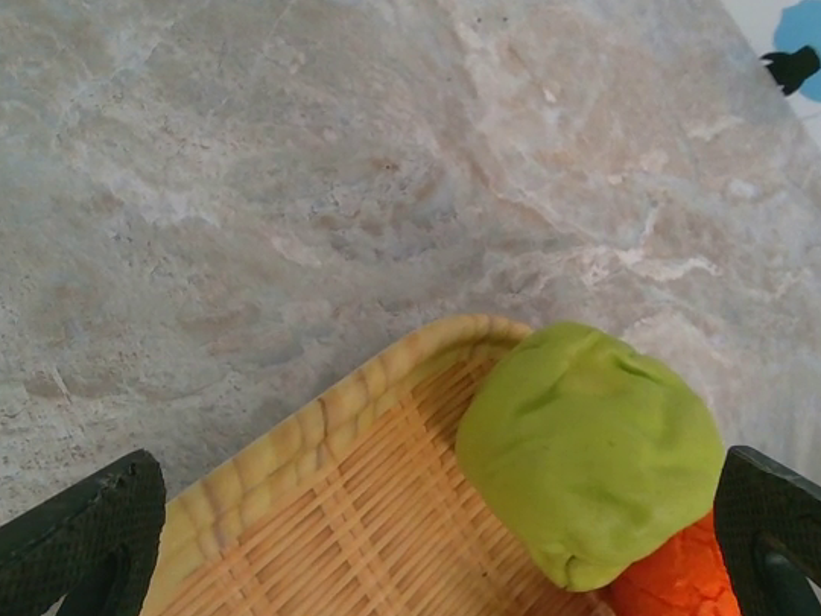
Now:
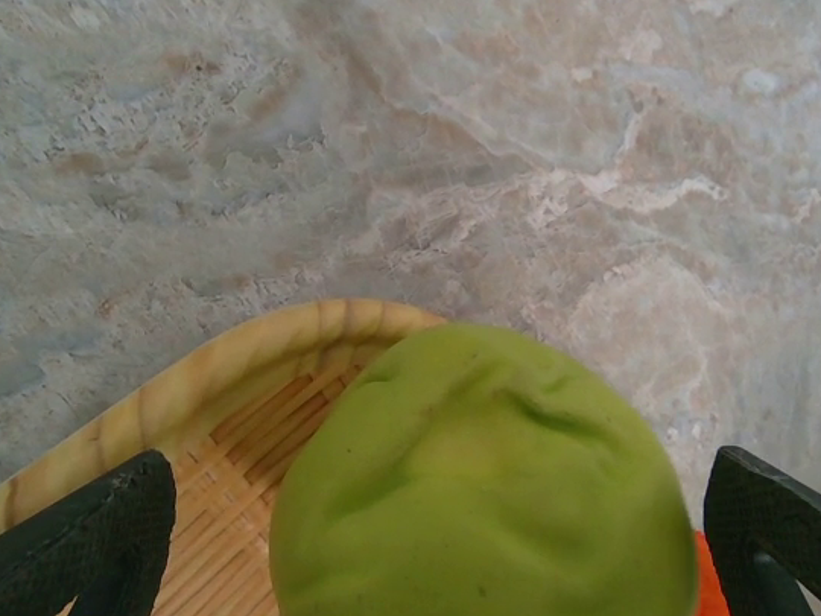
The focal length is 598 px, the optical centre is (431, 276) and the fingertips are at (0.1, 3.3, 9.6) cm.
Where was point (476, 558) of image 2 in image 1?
[606, 430]
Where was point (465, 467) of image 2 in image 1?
[593, 390]
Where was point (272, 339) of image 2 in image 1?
[450, 333]
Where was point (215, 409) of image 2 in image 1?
[416, 374]
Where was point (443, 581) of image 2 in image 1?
[589, 440]
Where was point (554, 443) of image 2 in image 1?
[640, 382]
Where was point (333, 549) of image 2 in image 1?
[523, 429]
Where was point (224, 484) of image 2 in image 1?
[414, 427]
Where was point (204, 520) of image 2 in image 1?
[401, 451]
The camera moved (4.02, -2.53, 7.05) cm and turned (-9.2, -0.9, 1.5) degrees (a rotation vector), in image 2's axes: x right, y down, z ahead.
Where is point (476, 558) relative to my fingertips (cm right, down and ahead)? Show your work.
Same point in image 1: (606, 430)
Lens distortion: small
Without the rotation = (606, 430) rotated by (9.2, 0.9, -1.5) degrees = (614, 327)
Parallax in y = 327 - 558 = -231 px
Pixels from centre = 327 - 276 = 51 px
Depth = (focal length · move down - pixels from centre · move ahead) / parallax = (598 · (-2.53) - 51 · 7.05) / (-231) = (-1512.94 - 359.55) / (-231) = -1872.49 / (-231) = 8.1 cm
Right of the camera = (x - centre x) · depth / focal length = (476 - 431) · 8.1 / 598 = 0.6 cm
Down from the camera = (y - centre y) · depth / focal length = (558 - 276) · 8.1 / 598 = 3.8 cm
Offset = (right, down, depth) - fingertips = (0.6, 3.8, 8.1) - (0.1, 3.3, 9.6) = (0.5, 0.5, -1.5) cm
Between the fingers? yes
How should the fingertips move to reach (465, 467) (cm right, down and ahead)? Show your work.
Same point in image 1: (593, 390)
Lens distortion: small
Without the rotation = (593, 390) rotated by (9.2, 0.9, -1.5) degrees = (602, 289)
Parallax in y = 289 - 467 = -178 px
Pixels from centre = 289 - 276 = 13 px
Depth = (focal length · move down - pixels from centre · move ahead) / parallax = (598 · (-2.53) - 13 · 7.05) / (-178) = (-1512.94 - 91.65) / (-178) = -1604.59 / (-178) = 9.0 cm
Right of the camera = (x - centre x) · depth / focal length = (465 - 431) · 9.0 / 598 = 0.5 cm
Down from the camera = (y - centre y) · depth / focal length = (467 - 276) · 9.0 / 598 = 2.9 cm
Offset = (right, down, depth) - fingertips = (0.5, 2.9, 9.0) - (0.1, 3.3, 9.6) = (0.4, -0.4, -0.6) cm
Between the fingers? yes
